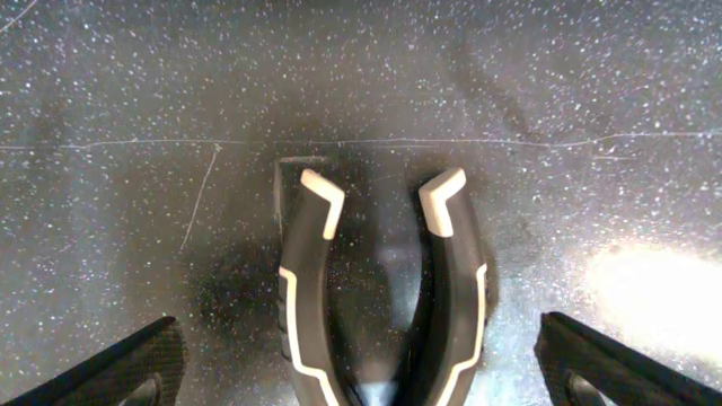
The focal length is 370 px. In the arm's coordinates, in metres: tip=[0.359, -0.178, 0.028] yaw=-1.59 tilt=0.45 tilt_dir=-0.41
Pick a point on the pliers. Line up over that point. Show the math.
Pliers: at (445, 371)
Spot straight below the gripper: (349, 320)
Gap right in the image ≈ 0.024 m
Gap up in the image ≈ -0.010 m
Image right, in the arm's axes = (cos(yaw), sin(yaw)) = (cos(-1.59), sin(-1.59)) = (-0.019, -1.000)
Image up, in the arm's axes = (-sin(yaw), cos(yaw)) = (1.000, -0.019)
Move = gap right × image right + gap up × image up = 0.024 × (-0.019, -1.000) + (-0.010) × (1.000, -0.019) = (-0.010, -0.024) m
New position = tip + move = (0.359, -0.178) + (-0.010, -0.024) = (0.349, -0.202) m
Length of the move = √((-0.010)² + (-0.024)²) = 0.026 m
Already lined up (within 0.02 m)? 0.026 ≥ 0.02, so no
